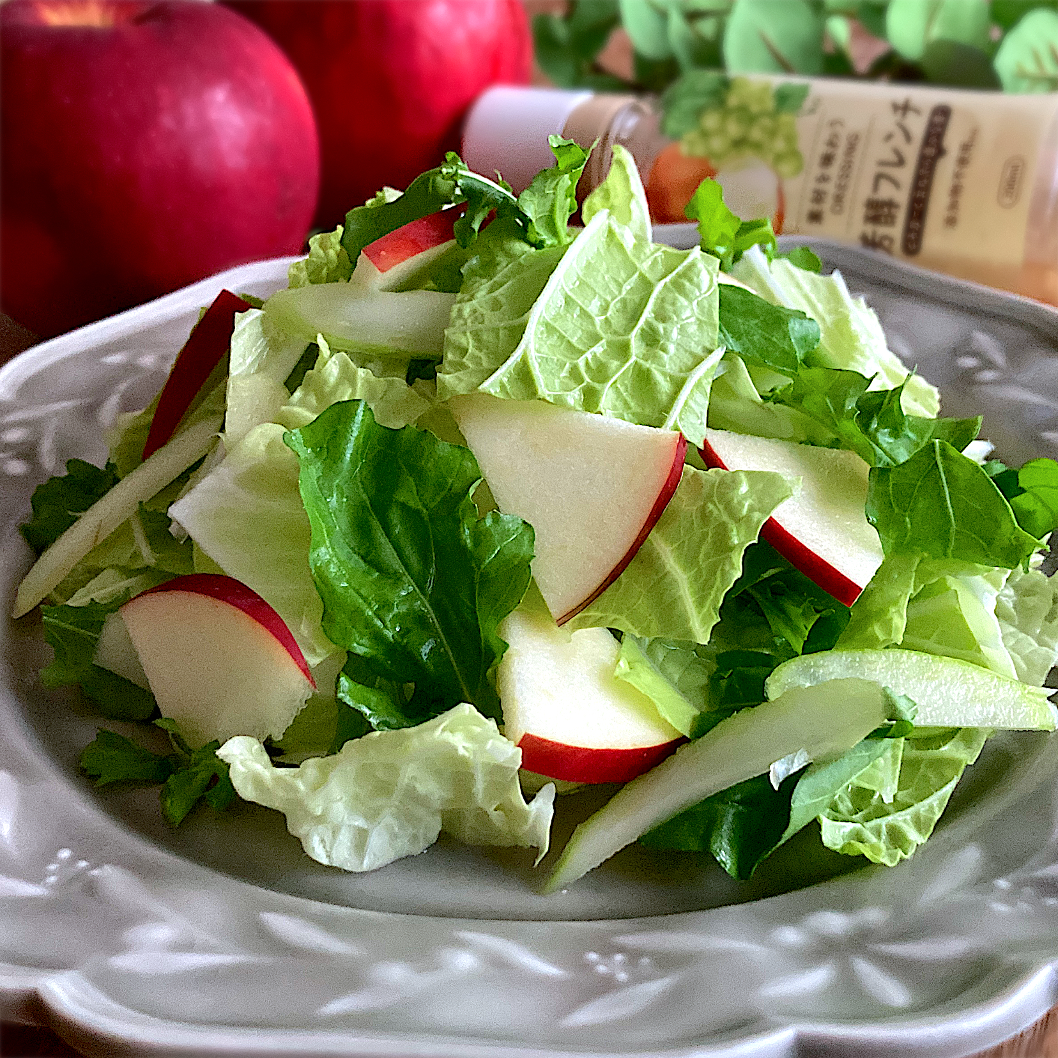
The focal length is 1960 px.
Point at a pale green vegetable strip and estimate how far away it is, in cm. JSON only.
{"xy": [725, 765], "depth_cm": 32.2}
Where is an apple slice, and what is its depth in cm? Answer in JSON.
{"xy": [574, 487], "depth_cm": 33.2}
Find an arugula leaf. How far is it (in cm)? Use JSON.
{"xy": [409, 556], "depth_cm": 33.5}
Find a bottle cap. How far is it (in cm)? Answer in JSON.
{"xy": [516, 130], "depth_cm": 55.9}
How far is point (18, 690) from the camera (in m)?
0.36
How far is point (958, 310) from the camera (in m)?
0.47
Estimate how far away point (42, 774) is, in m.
0.33
